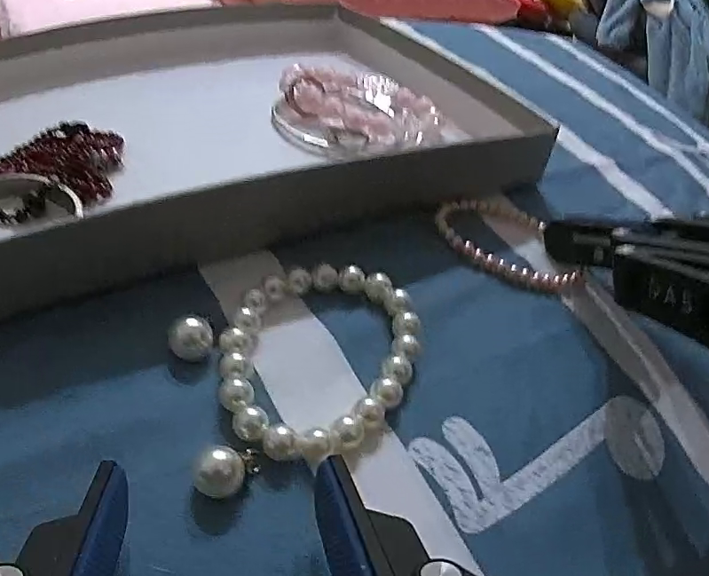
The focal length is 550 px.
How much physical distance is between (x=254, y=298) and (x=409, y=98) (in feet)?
0.604

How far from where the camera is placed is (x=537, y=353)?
0.632 ft

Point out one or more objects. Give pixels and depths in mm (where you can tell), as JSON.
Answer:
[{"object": "tray wall", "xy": [136, 256], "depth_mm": 165}, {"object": "gold fitting", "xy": [252, 460], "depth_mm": 139}, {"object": "pink pearl strand", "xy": [467, 247]}, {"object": "white pearl bracelet", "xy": [318, 372]}]

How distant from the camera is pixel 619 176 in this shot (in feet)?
1.084

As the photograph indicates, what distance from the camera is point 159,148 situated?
0.788 ft

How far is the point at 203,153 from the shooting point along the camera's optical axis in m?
0.242

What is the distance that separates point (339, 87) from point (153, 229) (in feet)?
0.609

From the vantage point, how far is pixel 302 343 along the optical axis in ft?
0.566

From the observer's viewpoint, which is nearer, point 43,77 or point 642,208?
point 43,77

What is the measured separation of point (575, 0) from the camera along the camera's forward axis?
6.542 ft

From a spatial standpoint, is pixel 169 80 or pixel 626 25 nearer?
pixel 169 80

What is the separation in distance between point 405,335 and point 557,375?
0.061 meters

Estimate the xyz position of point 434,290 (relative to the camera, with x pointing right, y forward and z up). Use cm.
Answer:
(3.0, 20.5, -0.1)

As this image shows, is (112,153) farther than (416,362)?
Yes

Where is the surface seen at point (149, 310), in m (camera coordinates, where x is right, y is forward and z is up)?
(-0.066, 0.169, -0.007)

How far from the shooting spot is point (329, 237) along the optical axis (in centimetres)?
21.4

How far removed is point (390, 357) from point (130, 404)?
0.080 m

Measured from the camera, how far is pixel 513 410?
171 millimetres
